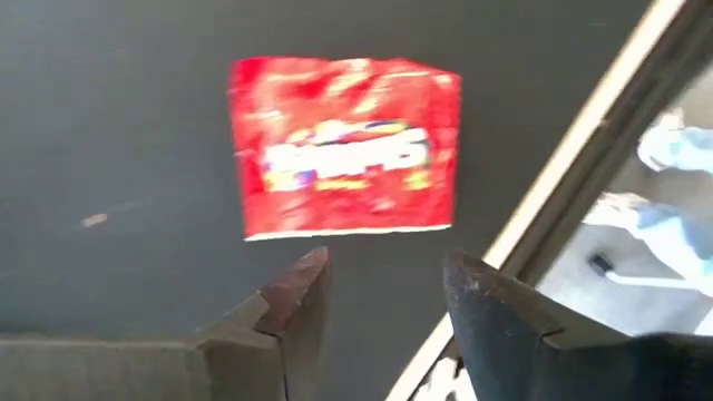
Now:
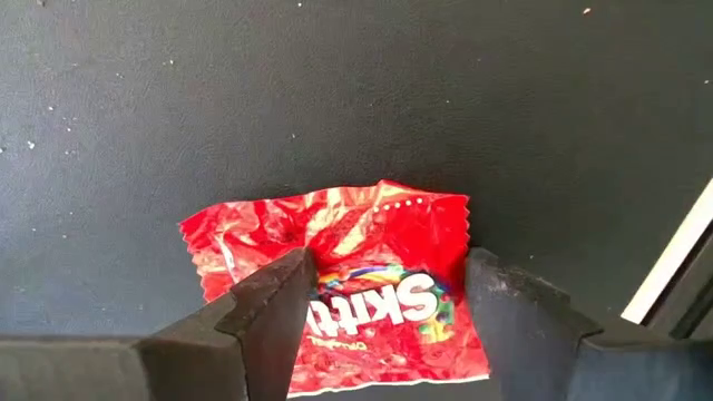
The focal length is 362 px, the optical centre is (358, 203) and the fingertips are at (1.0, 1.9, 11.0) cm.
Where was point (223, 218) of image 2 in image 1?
[265, 72]
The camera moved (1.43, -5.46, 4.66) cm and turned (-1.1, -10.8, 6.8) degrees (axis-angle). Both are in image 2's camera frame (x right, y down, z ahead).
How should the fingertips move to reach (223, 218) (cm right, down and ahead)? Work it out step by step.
In image 1: (265, 72)
Lens distortion: small
Without the rotation = (265, 72) rotated by (1.1, 10.8, -6.8) degrees = (320, 76)
Disparity in y = 76 − 218 = -142 px
Pixels from centre = 76 − 203 = -127 px
Depth = (focal length × move down − pixels from centre × move ahead) ÷ disparity = (362 × (-5.46) − (-127) × 4.66) ÷ (-142) = (-1976.52 − (-591.82)) ÷ (-142) = -1384.7 ÷ (-142) = 9.8 cm
Right of the camera = (x − centre x) × depth ÷ focal length = (223 − 358) × 9.8 ÷ 362 = -3.7 cm
Down from the camera = (y − centre y) × depth ÷ focal length = (218 − 203) × 9.8 ÷ 362 = 0.4 cm
From the fingertips = (right, down, depth) − fingertips = (-3.7, 0.4, 9.8) − (1.0, 1.9, 11.0) = (-4.7, -1.5, -1.2) cm
Between the fingers? no
